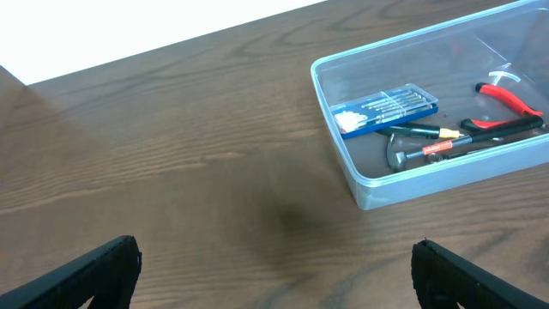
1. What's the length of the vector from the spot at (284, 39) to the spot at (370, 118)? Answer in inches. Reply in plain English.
The distance of the spot at (284, 39) from the spot at (370, 118) is about 10.9 inches.
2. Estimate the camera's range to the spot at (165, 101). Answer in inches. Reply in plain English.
Seen from the camera, the spot at (165, 101) lies at a depth of 20.5 inches.
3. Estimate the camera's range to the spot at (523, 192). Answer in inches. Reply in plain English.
From the lens, the spot at (523, 192) is about 12.3 inches away.
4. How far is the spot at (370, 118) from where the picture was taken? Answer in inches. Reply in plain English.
The scene depth at the spot at (370, 118) is 14.6 inches.
